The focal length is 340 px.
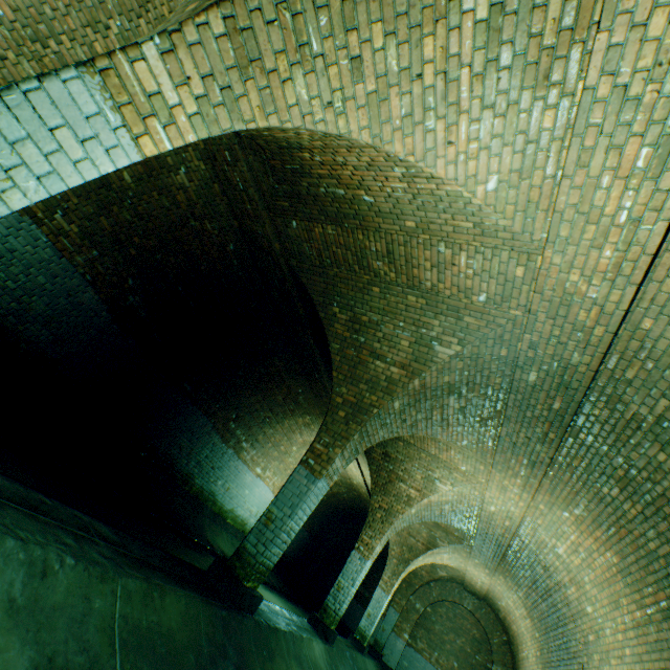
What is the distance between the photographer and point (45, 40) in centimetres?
464

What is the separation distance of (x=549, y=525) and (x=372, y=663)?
9502mm

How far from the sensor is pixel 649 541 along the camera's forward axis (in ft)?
14.4

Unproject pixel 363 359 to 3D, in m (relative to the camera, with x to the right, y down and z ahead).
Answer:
(0.49, 0.42, 5.72)

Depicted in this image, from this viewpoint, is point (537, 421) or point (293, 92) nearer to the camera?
point (293, 92)

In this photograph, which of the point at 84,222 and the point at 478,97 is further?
the point at 84,222

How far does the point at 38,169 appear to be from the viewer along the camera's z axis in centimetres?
167

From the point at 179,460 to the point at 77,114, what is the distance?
9.18 m

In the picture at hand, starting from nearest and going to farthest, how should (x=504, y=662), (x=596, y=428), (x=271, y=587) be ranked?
(x=596, y=428) < (x=271, y=587) < (x=504, y=662)

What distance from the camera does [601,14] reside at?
2148 millimetres

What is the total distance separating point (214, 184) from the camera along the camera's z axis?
236 inches

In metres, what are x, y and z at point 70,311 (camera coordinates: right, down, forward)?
(-4.87, -0.43, 6.17)

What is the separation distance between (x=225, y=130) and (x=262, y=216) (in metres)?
3.49

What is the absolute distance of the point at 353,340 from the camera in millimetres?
5852

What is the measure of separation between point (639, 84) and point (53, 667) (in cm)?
495

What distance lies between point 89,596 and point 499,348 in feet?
15.7

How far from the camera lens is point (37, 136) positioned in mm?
1636

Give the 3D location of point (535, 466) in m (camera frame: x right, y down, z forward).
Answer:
(3.46, 2.27, 5.79)

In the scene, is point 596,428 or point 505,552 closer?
point 596,428

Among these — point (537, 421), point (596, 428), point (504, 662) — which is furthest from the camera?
point (504, 662)

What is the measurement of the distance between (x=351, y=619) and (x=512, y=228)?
62.0 feet

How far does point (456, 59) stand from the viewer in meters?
2.56

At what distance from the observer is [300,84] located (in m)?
2.45
